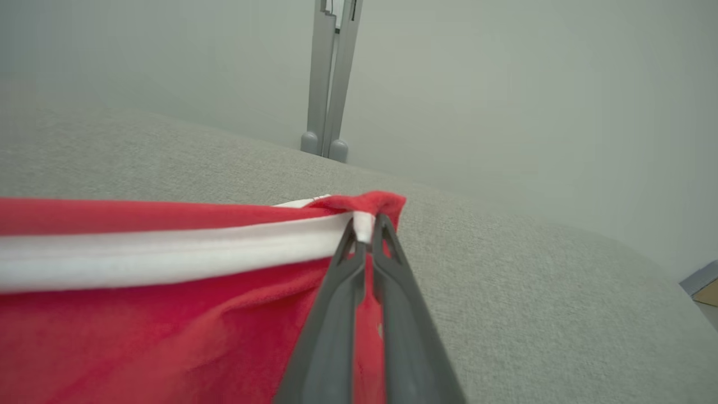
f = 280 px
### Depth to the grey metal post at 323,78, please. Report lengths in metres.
0.536 m.

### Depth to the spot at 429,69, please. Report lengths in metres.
0.492 m.

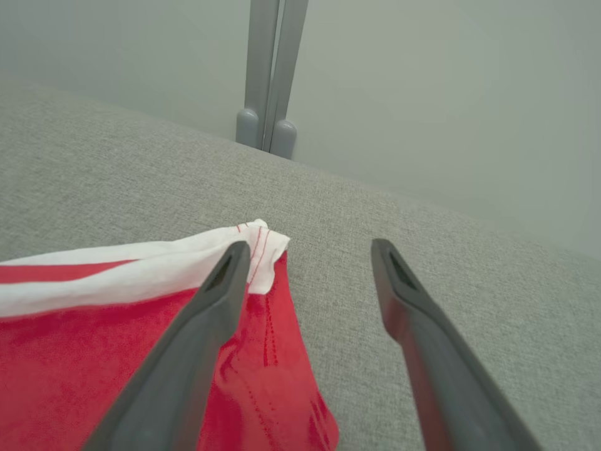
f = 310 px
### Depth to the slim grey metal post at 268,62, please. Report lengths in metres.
0.467 m.

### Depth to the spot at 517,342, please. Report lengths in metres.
0.185 m.

